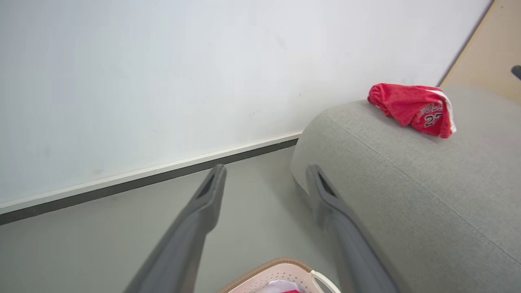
Give your best guess for how wide the crumpled red garment is. (Unit: centimeters) Roughly is fine.
9

Estimate the actual length of the crumpled red garment. (Unit: centimeters) Roughly is fine.
19

distance camera the grey seat
(Unit: centimeters) Roughly is fine.
37

